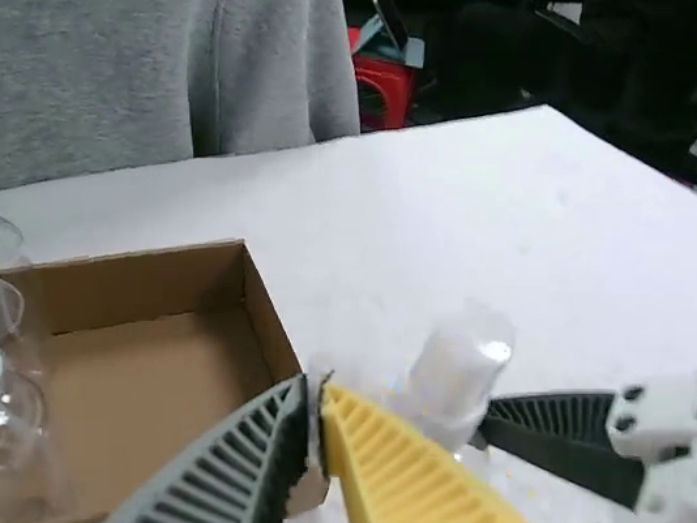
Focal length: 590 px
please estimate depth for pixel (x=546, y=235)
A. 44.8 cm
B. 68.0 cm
A
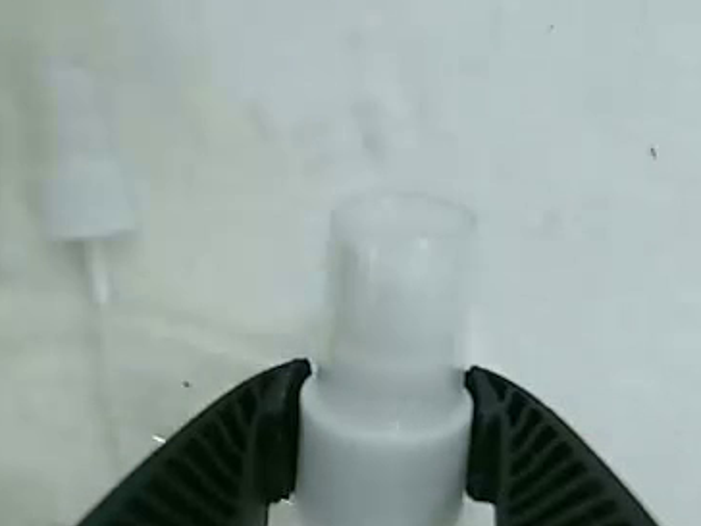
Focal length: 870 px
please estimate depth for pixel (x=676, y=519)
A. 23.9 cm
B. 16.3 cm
A
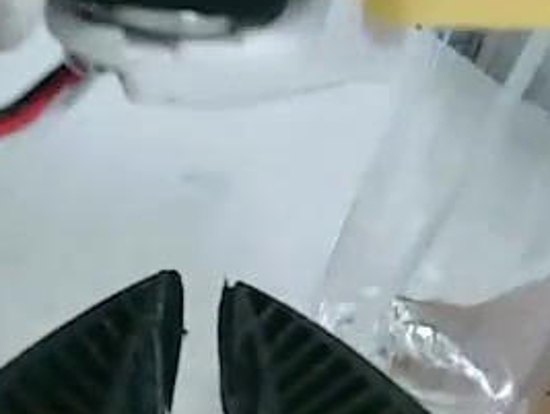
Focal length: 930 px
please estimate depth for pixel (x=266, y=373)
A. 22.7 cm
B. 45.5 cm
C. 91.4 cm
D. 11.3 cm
D
